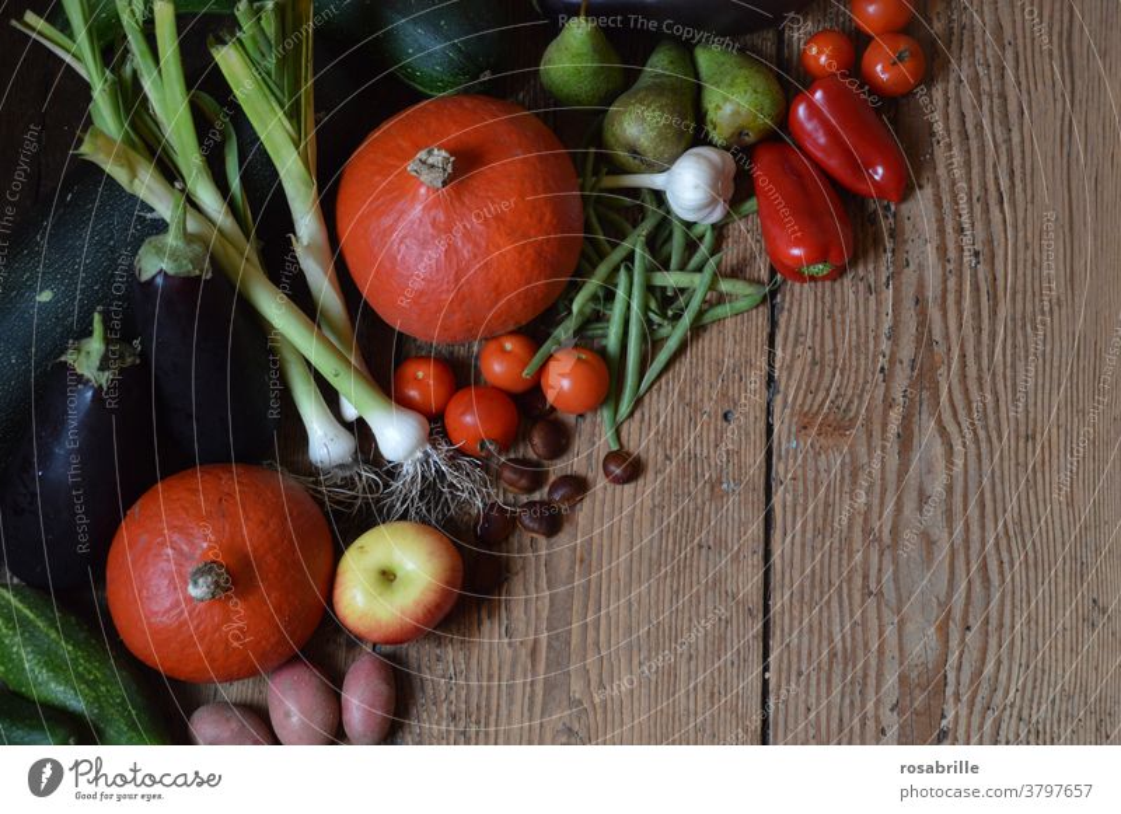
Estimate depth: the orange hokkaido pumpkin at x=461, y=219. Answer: 958 millimetres
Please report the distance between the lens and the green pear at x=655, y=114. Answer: 1006 millimetres
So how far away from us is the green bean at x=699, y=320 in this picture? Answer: 1039 millimetres
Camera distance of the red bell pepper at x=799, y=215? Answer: 1013 millimetres
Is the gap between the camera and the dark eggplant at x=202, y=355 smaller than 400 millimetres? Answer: no
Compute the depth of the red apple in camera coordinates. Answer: 979 millimetres
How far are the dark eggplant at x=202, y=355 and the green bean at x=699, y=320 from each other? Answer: 318 millimetres
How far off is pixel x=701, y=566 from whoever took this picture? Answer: 1026 millimetres
